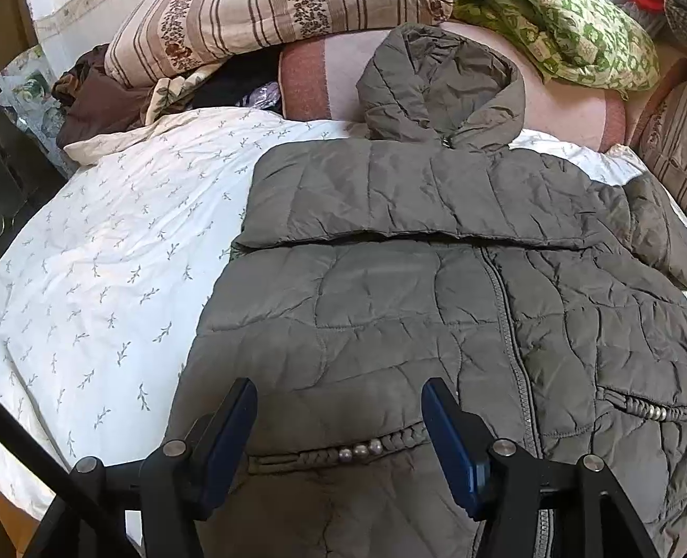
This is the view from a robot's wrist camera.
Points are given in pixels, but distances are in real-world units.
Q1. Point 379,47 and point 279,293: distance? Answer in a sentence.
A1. They're about 41.2 cm apart.

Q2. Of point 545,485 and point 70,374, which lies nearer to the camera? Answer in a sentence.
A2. The closer one is point 545,485.

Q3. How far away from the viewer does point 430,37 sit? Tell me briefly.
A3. Around 44.1 cm.

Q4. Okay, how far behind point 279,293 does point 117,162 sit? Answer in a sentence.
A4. It's 26.7 cm farther away.

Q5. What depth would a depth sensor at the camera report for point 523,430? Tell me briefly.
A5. Approximately 17.7 cm.

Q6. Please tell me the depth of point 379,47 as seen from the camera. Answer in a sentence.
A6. Point 379,47 sits about 40.6 cm away.

